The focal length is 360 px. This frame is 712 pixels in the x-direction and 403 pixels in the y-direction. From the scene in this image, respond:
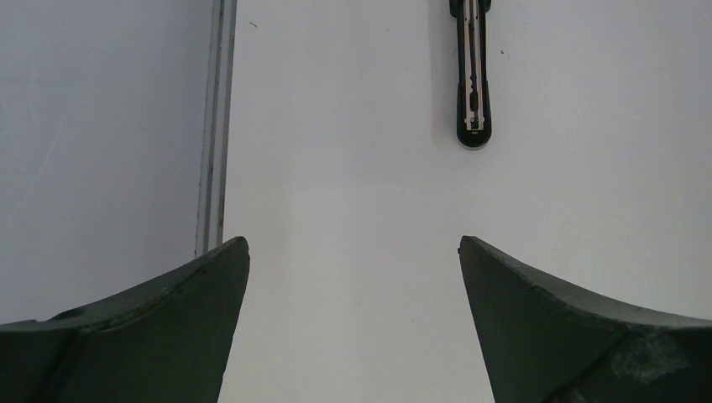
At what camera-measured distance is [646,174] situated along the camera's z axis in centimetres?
27.9

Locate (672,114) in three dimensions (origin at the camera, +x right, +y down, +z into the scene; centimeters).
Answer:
(24.6, -7.1, 28.1)

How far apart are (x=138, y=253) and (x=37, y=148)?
124mm

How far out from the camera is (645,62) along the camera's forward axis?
29.3 cm

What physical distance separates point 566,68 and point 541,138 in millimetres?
66

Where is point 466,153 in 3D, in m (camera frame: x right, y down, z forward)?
(0.095, -0.046, 0.319)

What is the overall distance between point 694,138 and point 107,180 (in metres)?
0.487

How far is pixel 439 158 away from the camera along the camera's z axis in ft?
1.066

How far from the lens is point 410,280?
1.029ft

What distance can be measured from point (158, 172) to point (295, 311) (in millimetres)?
206

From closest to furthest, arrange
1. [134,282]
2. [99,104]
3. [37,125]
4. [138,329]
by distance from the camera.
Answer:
1. [138,329]
2. [37,125]
3. [99,104]
4. [134,282]

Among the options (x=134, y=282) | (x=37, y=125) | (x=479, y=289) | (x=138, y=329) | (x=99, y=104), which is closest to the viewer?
(x=138, y=329)

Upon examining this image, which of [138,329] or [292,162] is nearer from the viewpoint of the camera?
[138,329]

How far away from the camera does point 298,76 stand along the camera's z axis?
0.379 m

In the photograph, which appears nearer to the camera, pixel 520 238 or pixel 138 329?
pixel 138 329

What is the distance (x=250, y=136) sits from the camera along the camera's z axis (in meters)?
0.382

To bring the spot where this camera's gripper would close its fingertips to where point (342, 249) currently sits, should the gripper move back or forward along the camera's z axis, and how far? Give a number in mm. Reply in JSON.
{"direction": "forward", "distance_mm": 186}

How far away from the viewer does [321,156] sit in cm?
35.7

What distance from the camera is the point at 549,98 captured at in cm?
30.8

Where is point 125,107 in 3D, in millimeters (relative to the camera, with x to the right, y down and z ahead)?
(-223, -93, 343)

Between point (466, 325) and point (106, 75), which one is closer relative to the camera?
point (466, 325)

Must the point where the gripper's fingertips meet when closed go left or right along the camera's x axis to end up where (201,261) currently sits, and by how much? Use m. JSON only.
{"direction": "left", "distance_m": 0.046}

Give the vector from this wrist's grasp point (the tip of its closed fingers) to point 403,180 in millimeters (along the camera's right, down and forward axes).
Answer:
(43, -39, 181)

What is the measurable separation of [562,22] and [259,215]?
33.1 centimetres

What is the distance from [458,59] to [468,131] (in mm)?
84

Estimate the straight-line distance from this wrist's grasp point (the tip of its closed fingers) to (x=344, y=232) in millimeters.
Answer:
189

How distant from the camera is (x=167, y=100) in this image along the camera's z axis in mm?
391
